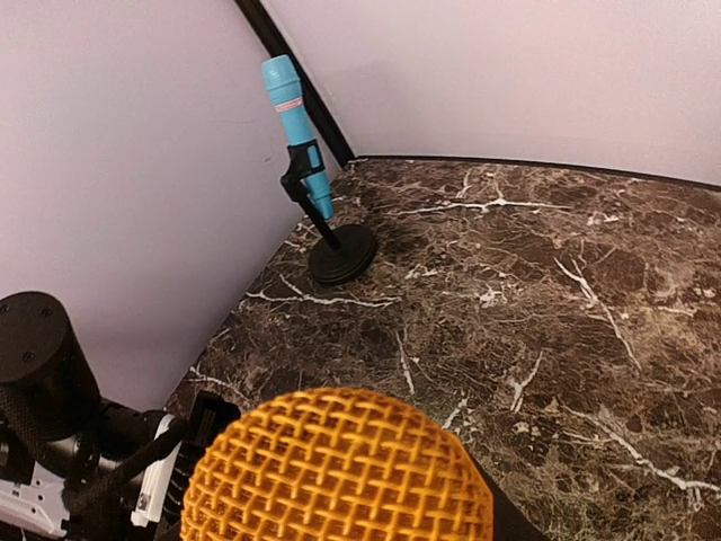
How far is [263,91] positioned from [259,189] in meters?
0.19

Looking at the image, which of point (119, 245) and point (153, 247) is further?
point (153, 247)

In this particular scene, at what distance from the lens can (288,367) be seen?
0.50 m

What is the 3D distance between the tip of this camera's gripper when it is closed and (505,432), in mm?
293

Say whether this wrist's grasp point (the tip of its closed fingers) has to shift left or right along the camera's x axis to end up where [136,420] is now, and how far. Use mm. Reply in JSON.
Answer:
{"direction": "left", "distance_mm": 121}

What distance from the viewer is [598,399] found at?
29.8 cm

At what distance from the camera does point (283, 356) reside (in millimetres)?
520

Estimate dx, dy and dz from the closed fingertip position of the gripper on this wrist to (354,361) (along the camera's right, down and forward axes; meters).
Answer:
(0.005, 0.057, 0.368)

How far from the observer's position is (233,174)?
0.65 m

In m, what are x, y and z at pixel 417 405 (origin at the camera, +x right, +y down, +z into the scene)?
(0.071, 0.141, 0.388)

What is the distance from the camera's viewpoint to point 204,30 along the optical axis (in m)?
0.54

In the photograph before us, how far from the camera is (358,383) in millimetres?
439

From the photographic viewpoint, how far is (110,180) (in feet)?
1.62

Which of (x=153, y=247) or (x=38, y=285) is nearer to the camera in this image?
(x=38, y=285)

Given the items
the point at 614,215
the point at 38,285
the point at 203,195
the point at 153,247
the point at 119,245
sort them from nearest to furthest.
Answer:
the point at 614,215 → the point at 38,285 → the point at 119,245 → the point at 153,247 → the point at 203,195

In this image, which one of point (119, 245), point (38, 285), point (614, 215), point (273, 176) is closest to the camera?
point (614, 215)

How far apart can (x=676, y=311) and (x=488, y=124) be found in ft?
1.28

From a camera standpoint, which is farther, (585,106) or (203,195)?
(203,195)

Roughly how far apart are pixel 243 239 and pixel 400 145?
343 mm

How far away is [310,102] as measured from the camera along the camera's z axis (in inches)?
28.06

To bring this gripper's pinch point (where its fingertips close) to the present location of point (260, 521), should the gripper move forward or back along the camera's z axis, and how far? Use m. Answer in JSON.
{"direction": "back", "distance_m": 0.038}

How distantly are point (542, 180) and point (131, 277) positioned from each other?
64.0 cm

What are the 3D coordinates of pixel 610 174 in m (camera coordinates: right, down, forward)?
(0.366, -0.137, 0.447)

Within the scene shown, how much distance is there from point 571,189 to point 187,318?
25.29 inches

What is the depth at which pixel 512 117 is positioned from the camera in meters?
0.52

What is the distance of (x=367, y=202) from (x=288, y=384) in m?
0.33

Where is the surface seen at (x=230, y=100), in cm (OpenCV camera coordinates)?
(-21.0, -30.0, 61.3)
